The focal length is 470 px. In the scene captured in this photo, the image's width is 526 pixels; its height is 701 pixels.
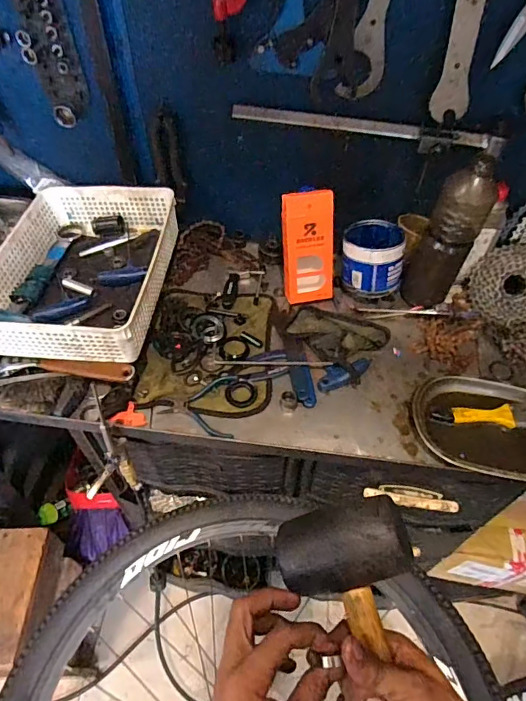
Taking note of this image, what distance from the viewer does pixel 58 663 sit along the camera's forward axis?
0.671 m

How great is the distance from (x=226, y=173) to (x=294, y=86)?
0.178 meters

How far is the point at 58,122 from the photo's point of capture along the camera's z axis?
722 mm

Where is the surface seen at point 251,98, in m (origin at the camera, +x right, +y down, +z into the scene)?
(-0.016, -0.357, 0.660)

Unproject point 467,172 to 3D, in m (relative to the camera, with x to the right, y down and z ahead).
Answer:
(0.270, -0.235, 0.616)

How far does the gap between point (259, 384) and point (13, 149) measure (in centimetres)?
54.6

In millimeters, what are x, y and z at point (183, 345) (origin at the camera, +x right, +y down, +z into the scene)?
(-124, -8, 734)

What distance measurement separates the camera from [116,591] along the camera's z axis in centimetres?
73.3

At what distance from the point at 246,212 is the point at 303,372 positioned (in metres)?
0.313

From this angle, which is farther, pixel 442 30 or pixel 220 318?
pixel 220 318

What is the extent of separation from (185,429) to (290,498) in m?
0.250

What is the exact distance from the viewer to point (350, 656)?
13.74 inches

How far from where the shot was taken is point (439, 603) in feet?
2.200

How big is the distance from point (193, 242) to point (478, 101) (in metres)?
0.493

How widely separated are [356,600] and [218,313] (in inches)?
19.36

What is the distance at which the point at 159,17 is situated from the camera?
23.83 inches

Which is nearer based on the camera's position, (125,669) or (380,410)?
(380,410)

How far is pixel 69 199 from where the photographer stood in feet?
2.740

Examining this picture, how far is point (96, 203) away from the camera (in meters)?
0.835

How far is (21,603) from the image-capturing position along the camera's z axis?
92.7cm

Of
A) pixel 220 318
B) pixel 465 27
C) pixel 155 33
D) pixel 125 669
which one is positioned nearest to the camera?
pixel 465 27

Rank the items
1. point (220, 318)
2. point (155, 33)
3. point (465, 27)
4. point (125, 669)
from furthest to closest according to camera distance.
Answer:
point (125, 669), point (220, 318), point (155, 33), point (465, 27)

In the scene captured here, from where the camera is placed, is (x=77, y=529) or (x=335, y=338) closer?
(x=335, y=338)
